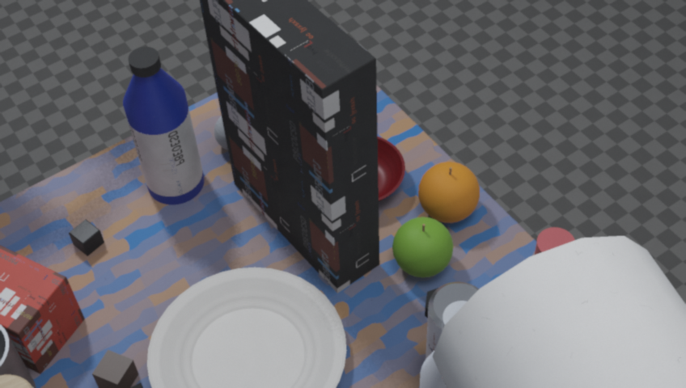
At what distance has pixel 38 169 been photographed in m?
2.073

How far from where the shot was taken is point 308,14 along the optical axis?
88.7 cm

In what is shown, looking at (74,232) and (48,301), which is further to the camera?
(74,232)

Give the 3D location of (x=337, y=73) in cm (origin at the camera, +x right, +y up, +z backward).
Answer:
(-0.4, 9.8, -84.2)

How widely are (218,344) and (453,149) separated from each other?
111.7cm

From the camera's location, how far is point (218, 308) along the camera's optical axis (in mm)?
1053

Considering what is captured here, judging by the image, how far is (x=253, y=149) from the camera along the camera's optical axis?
1.046m

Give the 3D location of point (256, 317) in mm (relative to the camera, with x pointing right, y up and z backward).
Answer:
(-87, -125, -1049)

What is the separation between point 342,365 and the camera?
99.6cm

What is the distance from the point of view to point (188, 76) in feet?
7.284

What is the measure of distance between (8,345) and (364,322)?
34.1 centimetres

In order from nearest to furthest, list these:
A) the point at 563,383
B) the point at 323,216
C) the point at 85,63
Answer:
the point at 563,383 < the point at 323,216 < the point at 85,63

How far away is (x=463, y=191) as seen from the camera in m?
1.076

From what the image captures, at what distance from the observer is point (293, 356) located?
3.344ft

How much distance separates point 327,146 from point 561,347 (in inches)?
20.83

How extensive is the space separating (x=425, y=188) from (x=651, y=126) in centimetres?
113.7

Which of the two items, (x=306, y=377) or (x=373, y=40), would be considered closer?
(x=306, y=377)
